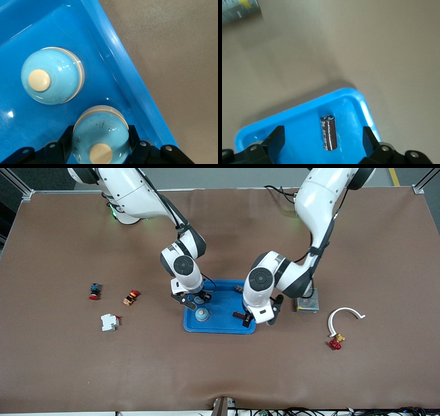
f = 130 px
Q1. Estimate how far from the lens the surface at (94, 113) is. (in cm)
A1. ~13.1 cm

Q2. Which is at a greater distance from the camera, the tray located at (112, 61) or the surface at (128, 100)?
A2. The surface at (128, 100)

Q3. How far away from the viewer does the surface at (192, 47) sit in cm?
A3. ~15.3 cm

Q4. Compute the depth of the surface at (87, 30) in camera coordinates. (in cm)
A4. ~15.1 cm

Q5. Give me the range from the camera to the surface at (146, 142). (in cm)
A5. ~11.3 cm

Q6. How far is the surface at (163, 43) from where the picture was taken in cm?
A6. ~15.4 cm

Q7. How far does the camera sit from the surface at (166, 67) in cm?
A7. ~15.8 cm

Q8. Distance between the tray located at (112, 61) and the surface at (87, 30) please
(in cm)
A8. ~5.1 cm

